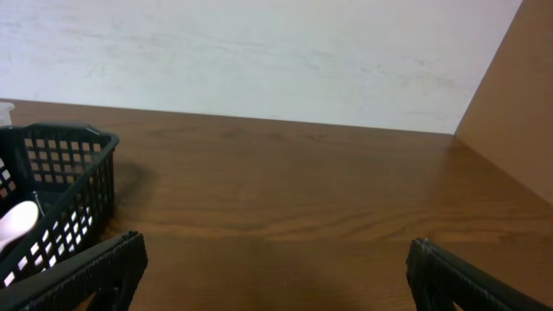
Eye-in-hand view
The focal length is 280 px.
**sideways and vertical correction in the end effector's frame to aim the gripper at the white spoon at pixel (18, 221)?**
left by 264mm, down by 110mm

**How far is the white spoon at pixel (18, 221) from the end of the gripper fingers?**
326mm

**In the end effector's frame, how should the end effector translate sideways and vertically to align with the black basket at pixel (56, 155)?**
left by 271mm, down by 74mm

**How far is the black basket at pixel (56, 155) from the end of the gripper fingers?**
369mm

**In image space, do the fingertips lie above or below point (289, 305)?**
above

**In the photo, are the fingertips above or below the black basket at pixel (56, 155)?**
below

